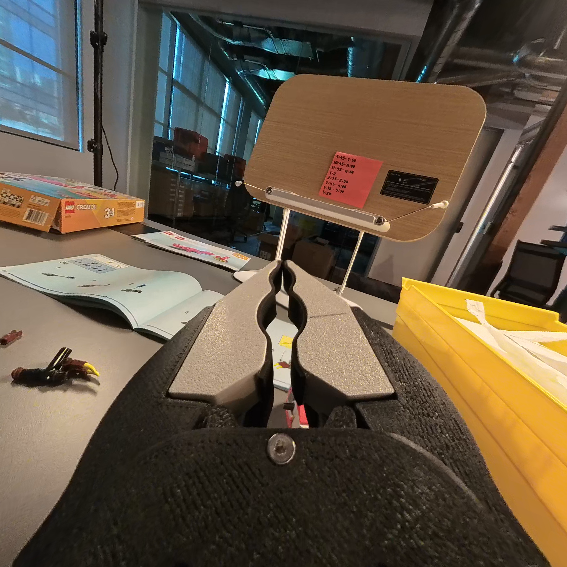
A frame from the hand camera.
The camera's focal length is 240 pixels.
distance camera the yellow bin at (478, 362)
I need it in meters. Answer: 0.176
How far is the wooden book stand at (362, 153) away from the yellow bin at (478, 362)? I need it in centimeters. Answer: 33.6
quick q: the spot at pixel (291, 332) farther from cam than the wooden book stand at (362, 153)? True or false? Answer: false
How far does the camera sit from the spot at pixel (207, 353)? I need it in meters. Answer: 0.076
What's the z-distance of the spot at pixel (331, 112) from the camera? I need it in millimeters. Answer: 403
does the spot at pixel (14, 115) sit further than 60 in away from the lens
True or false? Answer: true
